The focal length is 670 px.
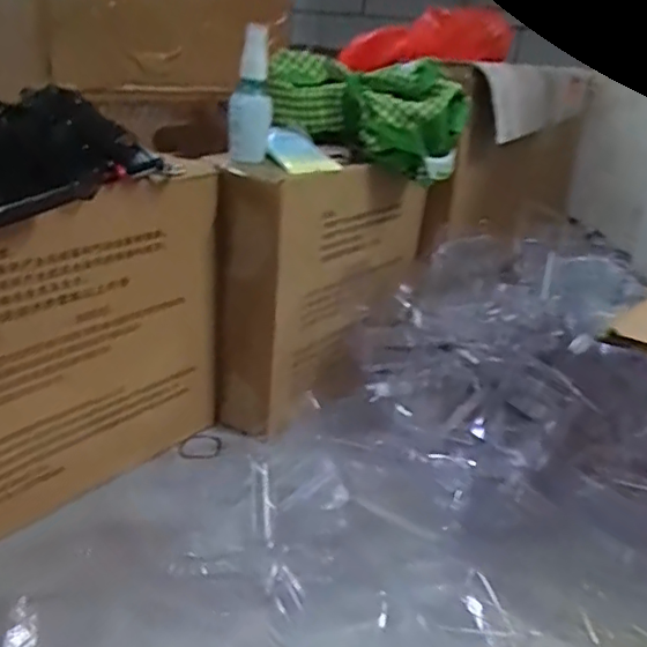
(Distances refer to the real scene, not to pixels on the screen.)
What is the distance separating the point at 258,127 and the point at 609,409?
1.482ft

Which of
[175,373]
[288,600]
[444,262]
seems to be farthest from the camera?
[444,262]

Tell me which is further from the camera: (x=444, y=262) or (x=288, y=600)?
(x=444, y=262)

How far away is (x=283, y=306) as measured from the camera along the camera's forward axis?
63.7 cm

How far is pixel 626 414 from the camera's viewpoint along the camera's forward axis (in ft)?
2.233

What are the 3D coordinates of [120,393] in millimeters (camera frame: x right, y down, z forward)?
(-184, 63, 606)

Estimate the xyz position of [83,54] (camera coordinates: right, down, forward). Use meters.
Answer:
(-0.263, -0.295, 0.732)

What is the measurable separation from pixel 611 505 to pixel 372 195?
39.1cm

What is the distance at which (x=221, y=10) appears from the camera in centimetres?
82.7

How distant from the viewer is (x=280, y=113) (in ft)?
2.364

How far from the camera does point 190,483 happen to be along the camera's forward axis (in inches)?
24.00

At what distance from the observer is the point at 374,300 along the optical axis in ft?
2.577

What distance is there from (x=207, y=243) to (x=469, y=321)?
30.2 cm

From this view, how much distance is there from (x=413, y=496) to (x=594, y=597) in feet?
0.538

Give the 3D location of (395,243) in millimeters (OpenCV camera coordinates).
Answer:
(85, -94, 781)

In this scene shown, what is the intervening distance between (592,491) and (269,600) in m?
0.339

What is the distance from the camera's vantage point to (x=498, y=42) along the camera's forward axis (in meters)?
0.796

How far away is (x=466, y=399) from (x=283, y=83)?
38.3cm

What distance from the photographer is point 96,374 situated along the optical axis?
57.9 cm

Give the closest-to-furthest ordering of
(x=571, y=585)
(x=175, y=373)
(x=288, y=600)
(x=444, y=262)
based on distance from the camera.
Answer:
(x=288, y=600)
(x=571, y=585)
(x=175, y=373)
(x=444, y=262)

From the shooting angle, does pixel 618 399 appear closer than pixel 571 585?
No

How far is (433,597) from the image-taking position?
1.695 ft
